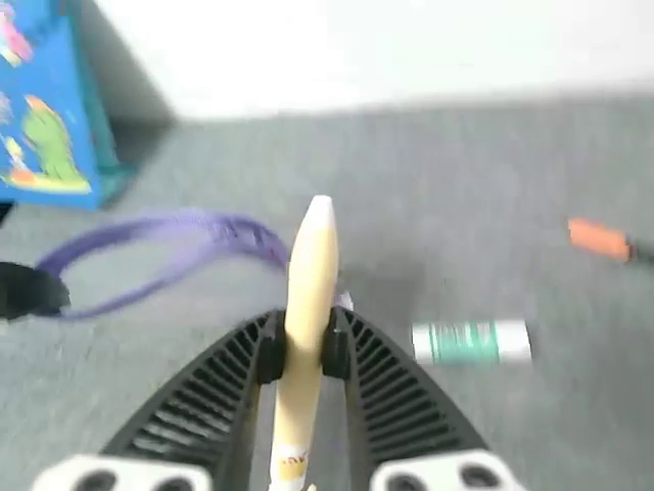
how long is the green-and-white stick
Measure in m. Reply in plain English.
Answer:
That's around 0.083 meters.
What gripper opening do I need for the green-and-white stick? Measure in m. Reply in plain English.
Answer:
The green-and-white stick: about 0.031 meters.
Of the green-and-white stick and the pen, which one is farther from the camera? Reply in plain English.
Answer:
Probably the green-and-white stick.
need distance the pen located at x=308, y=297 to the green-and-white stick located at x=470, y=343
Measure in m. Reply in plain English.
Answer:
It's about 0.267 meters.
